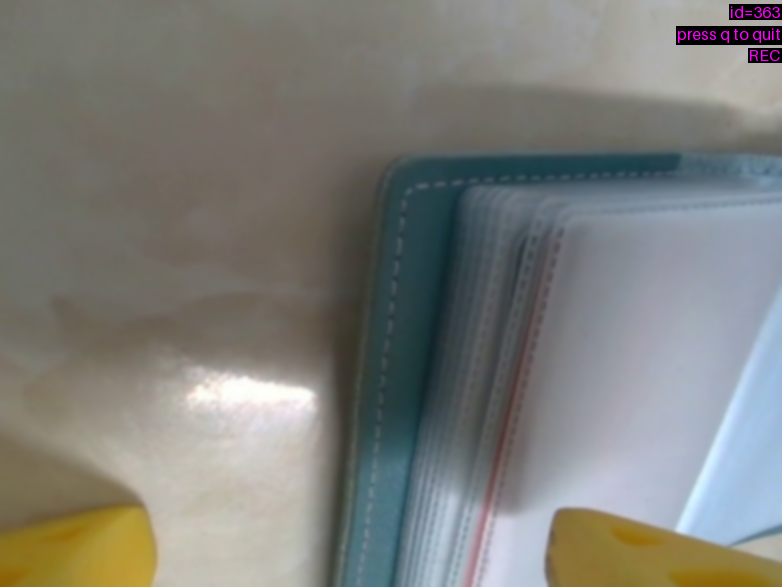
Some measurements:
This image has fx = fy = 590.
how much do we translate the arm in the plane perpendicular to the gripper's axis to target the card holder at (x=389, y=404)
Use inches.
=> Right 0.3in; up 0.8in
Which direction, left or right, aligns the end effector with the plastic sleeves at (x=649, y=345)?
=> Right
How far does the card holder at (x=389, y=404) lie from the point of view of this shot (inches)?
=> 3.5in
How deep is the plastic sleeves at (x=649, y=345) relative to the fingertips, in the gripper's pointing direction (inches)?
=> 0.4in
